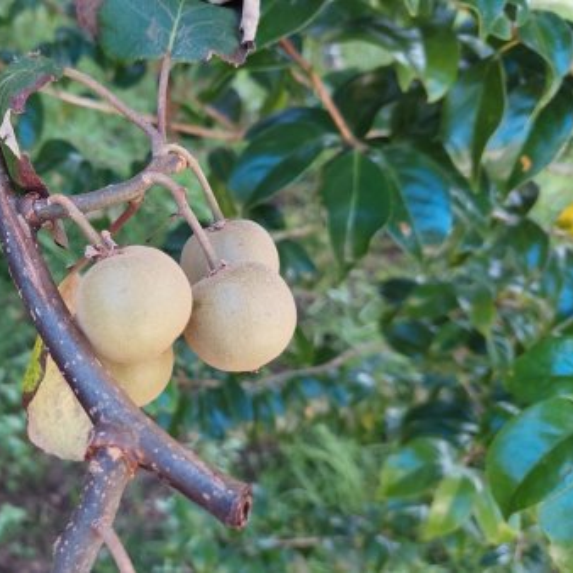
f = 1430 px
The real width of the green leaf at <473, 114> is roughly 1.5 in.
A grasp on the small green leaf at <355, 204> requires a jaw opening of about 1.7 in.
